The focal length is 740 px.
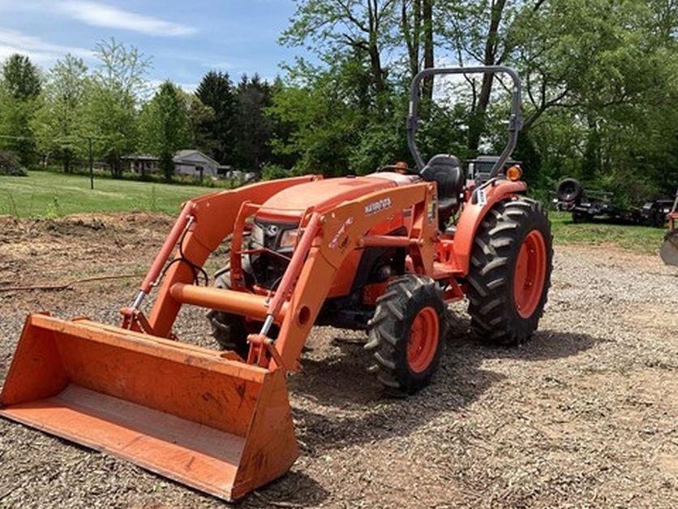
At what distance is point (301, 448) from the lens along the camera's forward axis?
13.4 ft

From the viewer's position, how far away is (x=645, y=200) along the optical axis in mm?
23259

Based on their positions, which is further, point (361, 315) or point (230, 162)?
point (230, 162)

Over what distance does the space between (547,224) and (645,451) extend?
3194 millimetres

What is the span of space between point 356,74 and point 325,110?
1833 mm

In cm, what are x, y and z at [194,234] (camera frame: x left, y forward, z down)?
(103, 524, -14)

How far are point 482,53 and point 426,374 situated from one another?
24.1m

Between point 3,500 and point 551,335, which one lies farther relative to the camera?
point 551,335

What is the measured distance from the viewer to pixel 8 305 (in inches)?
307

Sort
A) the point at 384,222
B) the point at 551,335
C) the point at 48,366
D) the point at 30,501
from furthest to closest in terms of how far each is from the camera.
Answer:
the point at 551,335 > the point at 384,222 > the point at 48,366 > the point at 30,501

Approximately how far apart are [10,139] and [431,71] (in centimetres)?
4578

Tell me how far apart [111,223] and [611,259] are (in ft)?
32.9

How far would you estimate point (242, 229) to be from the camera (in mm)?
5276

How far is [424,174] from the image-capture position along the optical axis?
22.2ft

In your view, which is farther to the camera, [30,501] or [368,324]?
[368,324]

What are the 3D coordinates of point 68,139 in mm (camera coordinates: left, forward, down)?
(17258, 47073, -7343)

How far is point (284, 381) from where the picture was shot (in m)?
3.66

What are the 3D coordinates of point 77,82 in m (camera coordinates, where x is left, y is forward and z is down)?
(18.62, 52.60, -12.23)

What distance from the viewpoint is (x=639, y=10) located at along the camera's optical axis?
991 inches

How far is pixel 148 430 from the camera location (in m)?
4.04

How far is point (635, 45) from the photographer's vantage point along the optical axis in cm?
2443

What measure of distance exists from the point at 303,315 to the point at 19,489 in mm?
1729

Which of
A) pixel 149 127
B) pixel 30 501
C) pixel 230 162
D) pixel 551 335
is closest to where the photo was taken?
pixel 30 501
